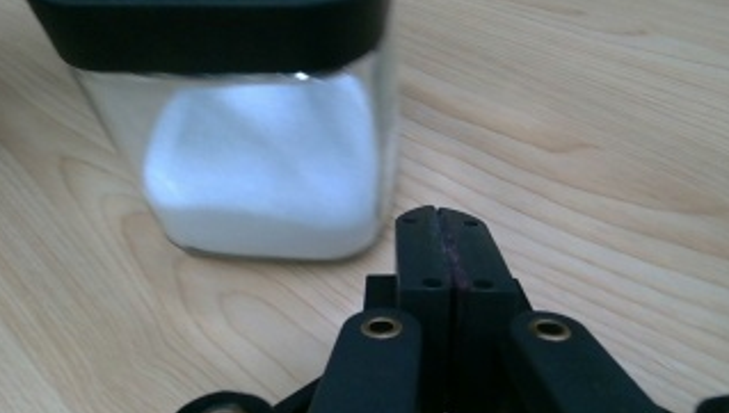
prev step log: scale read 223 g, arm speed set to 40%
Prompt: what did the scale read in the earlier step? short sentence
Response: The scale read 223 g.

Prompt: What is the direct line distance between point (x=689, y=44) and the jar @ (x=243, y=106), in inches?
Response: 8.3 inches

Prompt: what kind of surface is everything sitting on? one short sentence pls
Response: It's a light wood-grain surface.

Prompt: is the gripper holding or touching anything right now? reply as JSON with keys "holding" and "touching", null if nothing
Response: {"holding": null, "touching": null}

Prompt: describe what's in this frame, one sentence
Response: A clear container with a black lid and white contents sits on a light wood-grain surface, with a closed black gripper in the foreground.

